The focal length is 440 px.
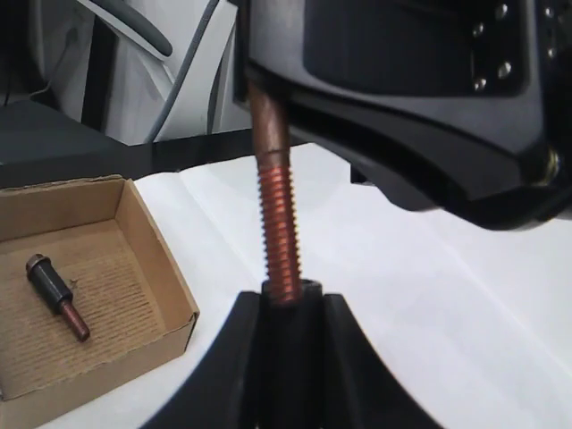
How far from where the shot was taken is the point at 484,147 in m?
0.107

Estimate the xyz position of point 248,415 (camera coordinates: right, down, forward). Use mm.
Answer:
(-7, 42, 85)

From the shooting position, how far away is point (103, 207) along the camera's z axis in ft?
1.404

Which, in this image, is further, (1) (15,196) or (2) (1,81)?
(2) (1,81)

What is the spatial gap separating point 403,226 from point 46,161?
0.456 meters

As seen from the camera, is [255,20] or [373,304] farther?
[373,304]

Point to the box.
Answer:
(135,259)

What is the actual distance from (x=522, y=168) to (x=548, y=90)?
20 mm

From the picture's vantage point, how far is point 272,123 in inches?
4.37

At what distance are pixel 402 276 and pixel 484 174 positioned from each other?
1.452ft

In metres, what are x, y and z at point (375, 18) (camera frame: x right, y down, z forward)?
(0.022, -0.044, 0.110)

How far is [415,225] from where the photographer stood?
2.103 feet

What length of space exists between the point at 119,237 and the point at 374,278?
0.285 m

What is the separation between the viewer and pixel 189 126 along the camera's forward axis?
625mm

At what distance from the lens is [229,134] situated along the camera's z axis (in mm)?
666

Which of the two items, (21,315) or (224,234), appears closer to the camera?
(21,315)

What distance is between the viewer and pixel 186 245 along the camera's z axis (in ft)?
1.481

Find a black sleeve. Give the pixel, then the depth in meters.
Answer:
(291, 357), 0.099 meters

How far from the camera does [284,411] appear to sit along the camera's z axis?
9.8cm
